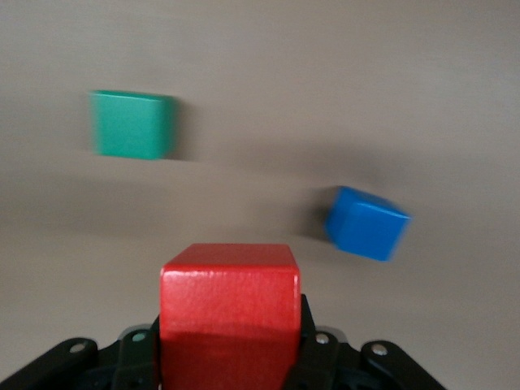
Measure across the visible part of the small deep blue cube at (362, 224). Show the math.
Physical size: about 7.1 cm
Opposite edges: (328, 212), (399, 238)
Size in the image = sqrt((399 - 328)^2 + (238 - 212)^2) = 76 px
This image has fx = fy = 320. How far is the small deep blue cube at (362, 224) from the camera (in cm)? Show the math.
Distance from the camera = focal length * physical size / size in the image = 320 * 7.1 / 76 = 29.9 cm
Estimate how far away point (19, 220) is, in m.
0.314
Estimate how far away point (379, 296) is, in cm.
35.6
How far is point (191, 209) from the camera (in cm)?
31.7
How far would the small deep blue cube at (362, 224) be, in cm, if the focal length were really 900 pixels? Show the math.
Distance from the camera = focal length * physical size / size in the image = 900 * 7.1 / 76 = 84.1 cm
